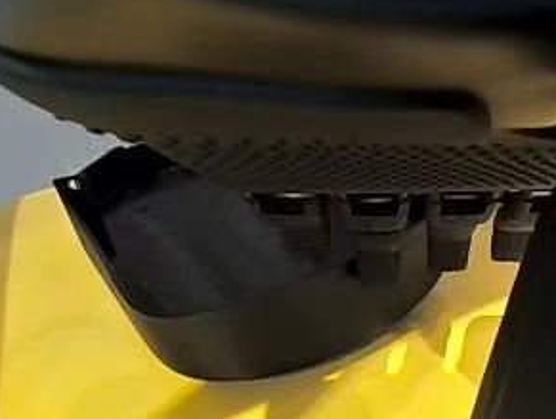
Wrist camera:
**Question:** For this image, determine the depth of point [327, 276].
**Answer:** Point [327, 276] lies at roughly 20.4 centimetres from the camera.

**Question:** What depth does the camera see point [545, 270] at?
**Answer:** From the lens, point [545, 270] is about 6.5 centimetres away.

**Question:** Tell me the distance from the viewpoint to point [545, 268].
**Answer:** Point [545, 268] is at a depth of 6.5 centimetres.

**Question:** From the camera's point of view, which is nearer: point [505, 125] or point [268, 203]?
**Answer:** Out of point [505, 125] and point [268, 203], closest to the camera is point [505, 125].

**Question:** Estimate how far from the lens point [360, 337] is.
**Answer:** In camera coordinates, point [360, 337] has a depth of 20.7 centimetres.

